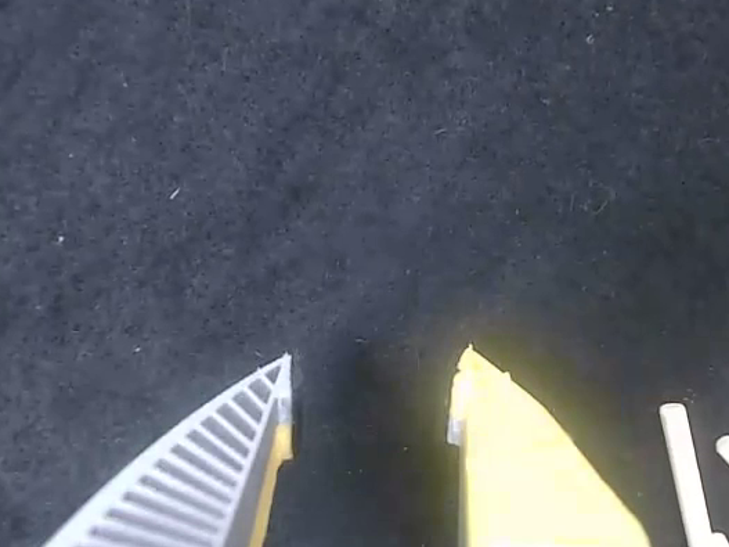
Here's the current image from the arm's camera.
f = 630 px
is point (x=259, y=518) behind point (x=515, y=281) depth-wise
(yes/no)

no

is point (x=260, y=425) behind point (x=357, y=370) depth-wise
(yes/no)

no

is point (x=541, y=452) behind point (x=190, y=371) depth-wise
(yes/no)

no

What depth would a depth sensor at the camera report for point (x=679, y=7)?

152 mm

